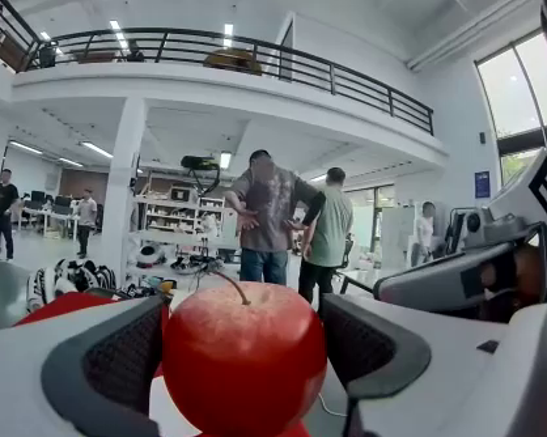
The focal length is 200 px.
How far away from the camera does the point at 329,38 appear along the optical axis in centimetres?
292.3

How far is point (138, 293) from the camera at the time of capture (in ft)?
5.52

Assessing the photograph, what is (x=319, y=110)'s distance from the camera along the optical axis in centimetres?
243.9

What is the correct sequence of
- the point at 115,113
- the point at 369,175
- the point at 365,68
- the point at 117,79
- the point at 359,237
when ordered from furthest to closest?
the point at 359,237
the point at 369,175
the point at 365,68
the point at 115,113
the point at 117,79

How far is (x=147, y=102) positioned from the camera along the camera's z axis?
188.3 centimetres

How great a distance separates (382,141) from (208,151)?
12.089ft

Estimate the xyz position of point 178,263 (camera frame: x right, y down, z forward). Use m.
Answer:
(-1.101, 0.551, 2.137)

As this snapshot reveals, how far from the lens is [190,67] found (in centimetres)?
184.4

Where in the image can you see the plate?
(172, 415)

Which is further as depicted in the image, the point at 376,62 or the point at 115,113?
the point at 376,62

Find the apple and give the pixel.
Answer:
(244, 360)

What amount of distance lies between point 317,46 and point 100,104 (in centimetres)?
373.9

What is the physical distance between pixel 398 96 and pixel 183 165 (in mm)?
4231

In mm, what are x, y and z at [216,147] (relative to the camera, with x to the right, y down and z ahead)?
(-1282, -1633, 4185)

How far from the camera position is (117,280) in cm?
183.2

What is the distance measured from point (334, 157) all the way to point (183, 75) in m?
3.31

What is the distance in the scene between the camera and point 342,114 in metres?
2.55

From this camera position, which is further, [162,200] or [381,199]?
[381,199]

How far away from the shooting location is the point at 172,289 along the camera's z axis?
2.60 metres
